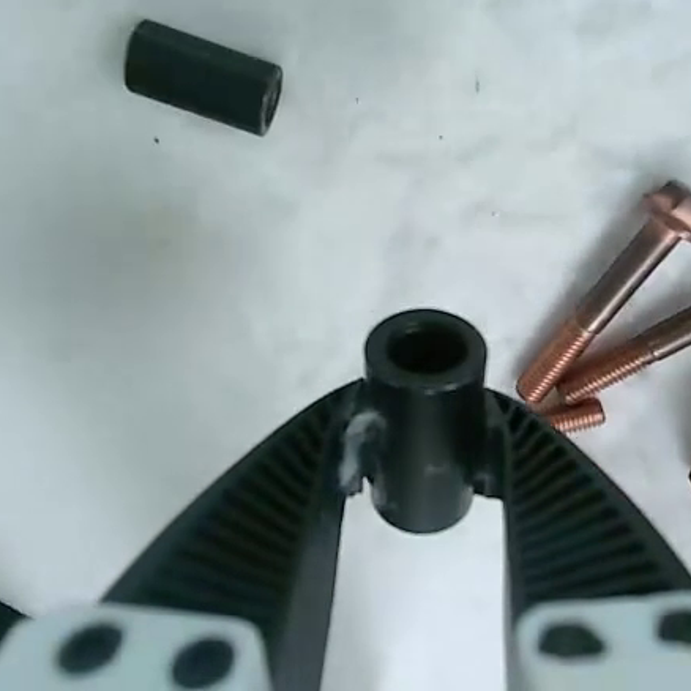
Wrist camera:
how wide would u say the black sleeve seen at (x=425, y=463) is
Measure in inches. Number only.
0.9

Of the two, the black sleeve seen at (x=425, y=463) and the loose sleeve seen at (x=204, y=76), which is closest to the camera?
black sleeve

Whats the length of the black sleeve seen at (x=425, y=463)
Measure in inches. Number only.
1.6

